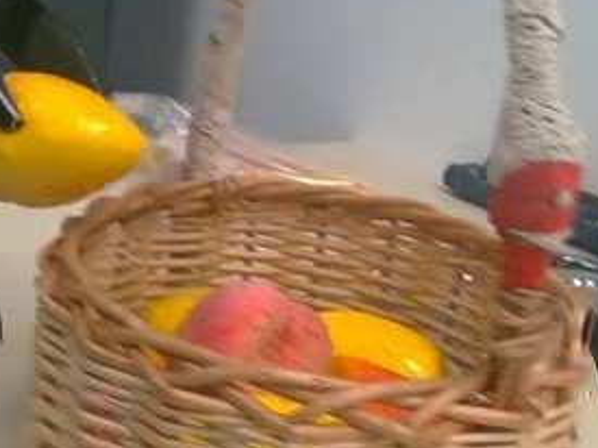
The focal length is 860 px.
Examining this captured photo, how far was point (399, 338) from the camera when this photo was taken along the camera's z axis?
37.8 cm

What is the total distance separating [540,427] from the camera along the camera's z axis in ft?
0.793

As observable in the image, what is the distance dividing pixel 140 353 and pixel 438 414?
8.1cm

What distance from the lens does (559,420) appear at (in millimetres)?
249

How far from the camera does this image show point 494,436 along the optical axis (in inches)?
9.10

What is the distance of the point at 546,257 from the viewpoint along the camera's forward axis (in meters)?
0.228

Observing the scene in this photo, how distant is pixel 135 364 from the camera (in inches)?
9.04

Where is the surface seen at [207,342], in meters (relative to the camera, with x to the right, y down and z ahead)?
(-0.031, 0.040, 0.289)

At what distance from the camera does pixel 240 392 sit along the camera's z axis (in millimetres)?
220

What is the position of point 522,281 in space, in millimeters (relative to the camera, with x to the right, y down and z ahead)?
(58, 15, 230)

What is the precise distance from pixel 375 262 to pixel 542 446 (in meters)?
0.164

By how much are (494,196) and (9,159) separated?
5.93 inches

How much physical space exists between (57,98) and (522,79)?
5.56 inches

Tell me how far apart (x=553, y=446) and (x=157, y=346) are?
11.8 cm

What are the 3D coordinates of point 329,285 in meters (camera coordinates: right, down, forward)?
(0.014, 0.029, 0.406)

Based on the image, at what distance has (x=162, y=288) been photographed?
373 millimetres

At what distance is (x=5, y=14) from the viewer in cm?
32.7
